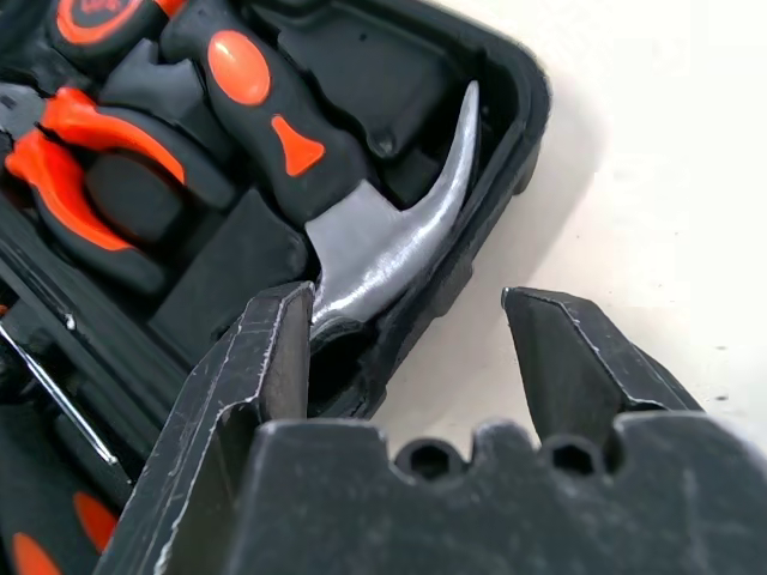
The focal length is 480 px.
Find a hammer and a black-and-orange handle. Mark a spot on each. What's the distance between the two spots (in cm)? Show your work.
Hammer: at (374, 246), depth ≈ 13.0 cm
Black-and-orange handle: at (313, 162), depth ≈ 14.4 cm
Offset across the image ≈ 3.2 cm
Depth offset = 14.4 − 13.0 = 1.4 cm
Straight-line distance = √(offset across the image² + depth offset²) = √(3.2² + 1.4²) = 3.5 cm
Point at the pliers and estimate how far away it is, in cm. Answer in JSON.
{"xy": [70, 119], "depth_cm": 17.5}
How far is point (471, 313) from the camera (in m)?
0.142
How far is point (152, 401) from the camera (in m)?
0.139
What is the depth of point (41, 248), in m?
0.165
